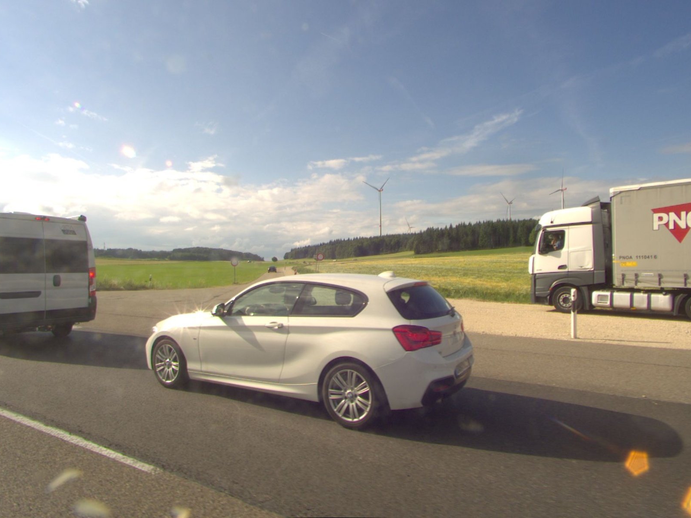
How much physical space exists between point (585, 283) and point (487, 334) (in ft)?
21.7

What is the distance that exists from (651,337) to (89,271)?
41.3 feet

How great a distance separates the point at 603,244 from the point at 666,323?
3.00m

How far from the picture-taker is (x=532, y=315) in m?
14.7

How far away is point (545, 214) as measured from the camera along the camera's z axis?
1589 cm

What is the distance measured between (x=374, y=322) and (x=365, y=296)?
274 mm

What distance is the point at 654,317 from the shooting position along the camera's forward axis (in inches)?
565

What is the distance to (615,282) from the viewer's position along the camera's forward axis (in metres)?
14.1

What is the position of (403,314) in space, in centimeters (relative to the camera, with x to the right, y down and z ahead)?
(54, 50, 396)

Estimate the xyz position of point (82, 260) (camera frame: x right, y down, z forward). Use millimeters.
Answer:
(-5593, 45, 8860)

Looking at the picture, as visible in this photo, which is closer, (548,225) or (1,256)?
(1,256)

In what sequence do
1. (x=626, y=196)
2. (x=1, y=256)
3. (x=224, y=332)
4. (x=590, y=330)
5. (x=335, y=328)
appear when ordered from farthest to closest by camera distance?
1. (x=626, y=196)
2. (x=590, y=330)
3. (x=1, y=256)
4. (x=224, y=332)
5. (x=335, y=328)

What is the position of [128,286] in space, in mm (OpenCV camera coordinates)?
(-16694, 2022, 32167)

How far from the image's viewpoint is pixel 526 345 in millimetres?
8567

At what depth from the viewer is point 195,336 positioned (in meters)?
5.03

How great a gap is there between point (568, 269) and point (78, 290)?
1488cm

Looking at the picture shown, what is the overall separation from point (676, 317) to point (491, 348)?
10.2 m

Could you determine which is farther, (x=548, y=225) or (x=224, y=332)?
(x=548, y=225)

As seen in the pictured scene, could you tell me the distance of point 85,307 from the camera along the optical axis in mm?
8902

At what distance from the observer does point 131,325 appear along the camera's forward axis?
11216 mm

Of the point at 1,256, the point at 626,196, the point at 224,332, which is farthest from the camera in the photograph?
the point at 626,196

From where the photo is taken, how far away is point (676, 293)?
43.6ft

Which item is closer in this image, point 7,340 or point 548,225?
point 7,340
